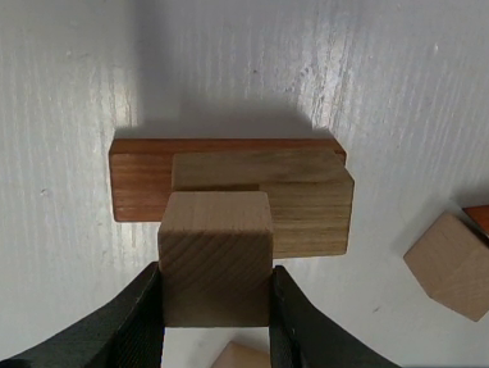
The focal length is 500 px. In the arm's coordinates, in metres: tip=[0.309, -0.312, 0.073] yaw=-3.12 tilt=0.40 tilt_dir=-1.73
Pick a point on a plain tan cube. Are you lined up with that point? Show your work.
Plain tan cube: pixel (460, 268)
Spot straight below the gripper: (217, 273)
Offset right in the image ~ 0.100 m
Offset up in the image ~ -0.029 m
Image right, in the arm's axes = (cos(yaw), sin(yaw)) = (cos(-3.12), sin(-3.12)) = (-1.000, -0.022)
Image up, in the arm's axes = (-sin(yaw), cos(yaw)) = (0.022, -1.000)
Move = offset right * image right + offset up * image up = 0.100 * (-1.000, -0.022) + (-0.029) * (0.022, -1.000) = (-0.101, 0.027) m
Target = tip + move = (0.309, -0.312) + (-0.101, 0.027) = (0.208, -0.285) m
Distance to move = sqrt((-0.101)**2 + 0.027**2) = 0.105 m
Lined up (within 0.02 m)? 0.105 >= 0.02, so no
